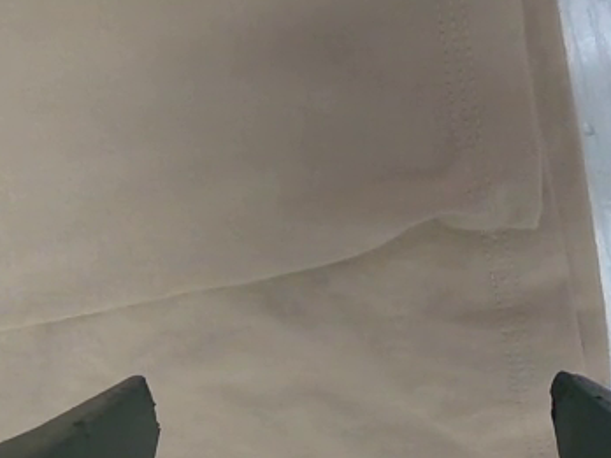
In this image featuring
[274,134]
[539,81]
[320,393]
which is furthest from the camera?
[320,393]

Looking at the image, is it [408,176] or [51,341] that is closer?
[408,176]

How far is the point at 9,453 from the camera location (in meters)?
0.10

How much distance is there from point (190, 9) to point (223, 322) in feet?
0.32

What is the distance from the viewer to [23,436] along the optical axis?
0.11m

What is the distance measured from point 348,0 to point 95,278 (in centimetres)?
12.3

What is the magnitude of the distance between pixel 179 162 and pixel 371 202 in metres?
0.06

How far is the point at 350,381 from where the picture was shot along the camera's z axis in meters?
0.23

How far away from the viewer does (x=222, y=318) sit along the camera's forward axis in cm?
23.3

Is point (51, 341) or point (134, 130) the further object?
point (51, 341)

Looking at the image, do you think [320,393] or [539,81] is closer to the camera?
[539,81]

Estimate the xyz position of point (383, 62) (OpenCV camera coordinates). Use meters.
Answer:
(0.022, -0.046, 0.196)

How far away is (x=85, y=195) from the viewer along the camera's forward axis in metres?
0.23

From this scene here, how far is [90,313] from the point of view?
9.62 inches

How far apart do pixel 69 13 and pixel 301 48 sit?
70mm

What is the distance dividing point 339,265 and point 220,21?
0.08 m

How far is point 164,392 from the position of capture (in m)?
0.25

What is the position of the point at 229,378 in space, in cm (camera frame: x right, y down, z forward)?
(-2.7, 5.3, 23.9)

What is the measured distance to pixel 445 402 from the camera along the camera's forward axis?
222 millimetres

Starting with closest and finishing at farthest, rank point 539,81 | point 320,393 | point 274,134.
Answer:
point 539,81, point 274,134, point 320,393

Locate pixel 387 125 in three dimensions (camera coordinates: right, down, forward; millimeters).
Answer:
(24, -29, 201)

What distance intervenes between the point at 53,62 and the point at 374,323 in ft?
0.42

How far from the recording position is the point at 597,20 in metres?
0.18
